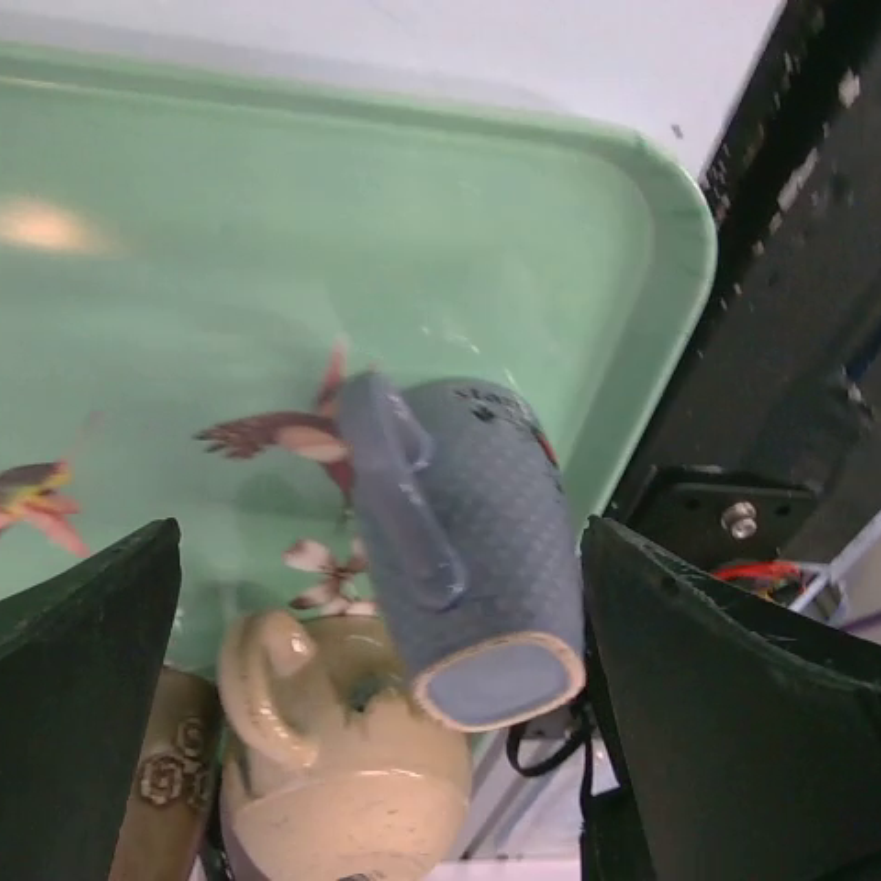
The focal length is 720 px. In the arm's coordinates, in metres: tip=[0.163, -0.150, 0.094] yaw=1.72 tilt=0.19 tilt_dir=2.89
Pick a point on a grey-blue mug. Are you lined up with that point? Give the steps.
Grey-blue mug: at (467, 553)
Going straight down, the gripper lands at: (361, 325)
Gap right in the picture ≈ 0.022 m
Gap up in the picture ≈ -0.029 m
Picture right, in the arm's axes = (cos(yaw), sin(yaw)) = (cos(1.72), sin(1.72)) = (-0.149, 0.989)
Picture up, in the arm's axes = (-sin(yaw), cos(yaw)) = (-0.989, -0.149)
Move = gap right × picture right + gap up × picture up = 0.022 × (-0.149, 0.989) + (-0.029) × (-0.989, -0.149) = (0.025, 0.026) m
Target = tip + move = (0.163, -0.150) + (0.025, 0.026) = (0.188, -0.124) m
Distance to move = √(0.025² + 0.026²) = 0.036 m
Lined up (within 0.02 m)? 0.036 ≥ 0.02, so no
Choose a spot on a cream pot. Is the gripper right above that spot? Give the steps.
Cream pot: at (349, 780)
Going straight down, the gripper lands at: (361, 325)
Gap right in the picture ≈ -0.013 m
Gap up in the picture ≈ -0.144 m
Picture right, in the arm's axes = (cos(yaw), sin(yaw)) = (cos(1.72), sin(1.72)) = (-0.149, 0.989)
Picture up, in the arm's axes = (-sin(yaw), cos(yaw)) = (-0.989, -0.149)
Move = gap right × picture right + gap up × picture up = -0.013 × (-0.149, 0.989) + (-0.144) × (-0.989, -0.149) = (0.144, 0.009) m
Target = tip + move = (0.163, -0.150) + (0.144, 0.009) = (0.307, -0.141) m
Distance to move = √(0.144² + 0.009²) = 0.144 m
Lined up (within 0.02 m)? 0.144 ≥ 0.02, so no
